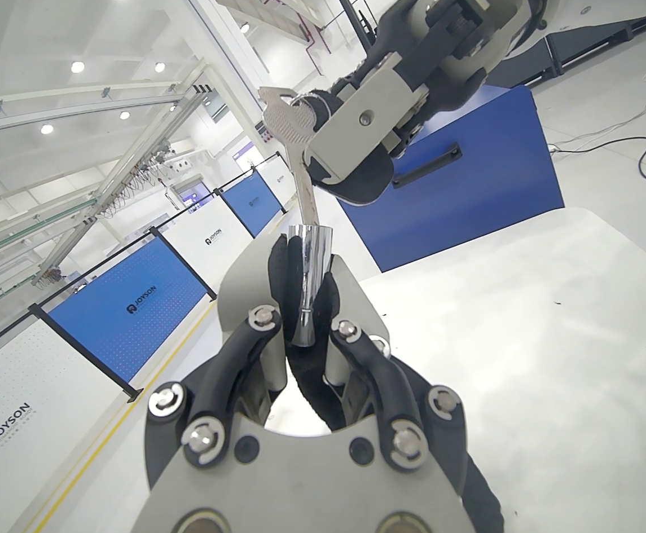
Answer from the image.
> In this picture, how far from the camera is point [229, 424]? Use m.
0.06
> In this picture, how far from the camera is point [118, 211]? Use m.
5.80
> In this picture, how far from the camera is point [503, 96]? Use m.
0.46
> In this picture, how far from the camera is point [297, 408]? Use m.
0.40
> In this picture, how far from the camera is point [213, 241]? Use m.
3.89
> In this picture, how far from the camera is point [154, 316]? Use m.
2.86
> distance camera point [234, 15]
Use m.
4.59
